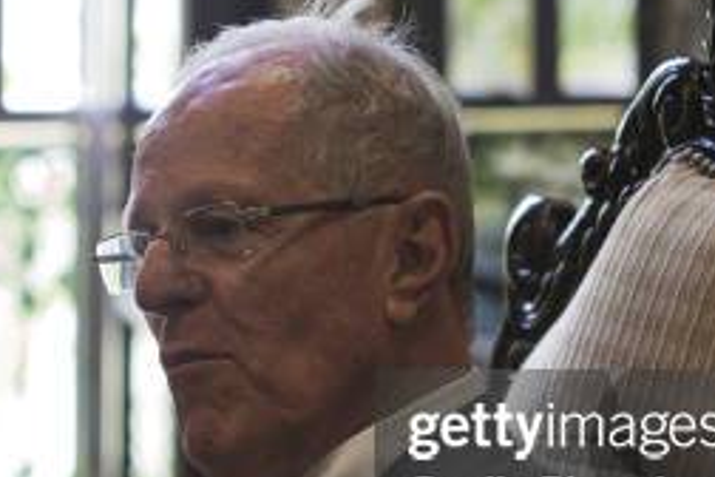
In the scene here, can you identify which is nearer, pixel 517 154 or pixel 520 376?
pixel 520 376

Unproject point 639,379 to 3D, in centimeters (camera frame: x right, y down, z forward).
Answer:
(16, 8, 145)

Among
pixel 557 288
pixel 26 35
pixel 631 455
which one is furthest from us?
pixel 26 35

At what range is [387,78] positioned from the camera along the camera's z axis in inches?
58.7

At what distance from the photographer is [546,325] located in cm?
172

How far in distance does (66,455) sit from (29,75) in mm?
758

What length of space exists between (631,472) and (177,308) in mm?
286

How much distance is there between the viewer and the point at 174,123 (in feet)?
4.94

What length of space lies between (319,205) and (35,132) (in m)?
3.27

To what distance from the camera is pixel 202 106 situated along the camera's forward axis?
1.49 meters

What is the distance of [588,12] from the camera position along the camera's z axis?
370 cm

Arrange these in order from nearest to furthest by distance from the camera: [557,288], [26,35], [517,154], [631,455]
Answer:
[631,455]
[557,288]
[517,154]
[26,35]

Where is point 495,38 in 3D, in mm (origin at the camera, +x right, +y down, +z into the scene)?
(210, -306, 3849)

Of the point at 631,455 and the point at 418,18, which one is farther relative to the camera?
the point at 418,18

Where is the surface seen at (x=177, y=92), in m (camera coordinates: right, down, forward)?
(-0.11, -0.09, 1.52)

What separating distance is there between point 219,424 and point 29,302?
3342 millimetres

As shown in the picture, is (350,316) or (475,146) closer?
(350,316)

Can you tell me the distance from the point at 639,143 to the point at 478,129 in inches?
85.0

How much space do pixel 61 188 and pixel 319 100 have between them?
3344 mm

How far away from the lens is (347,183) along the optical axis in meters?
1.48

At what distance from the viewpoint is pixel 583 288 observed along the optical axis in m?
1.58

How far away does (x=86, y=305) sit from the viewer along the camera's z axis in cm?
392

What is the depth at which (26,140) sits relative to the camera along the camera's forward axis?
4.70 m
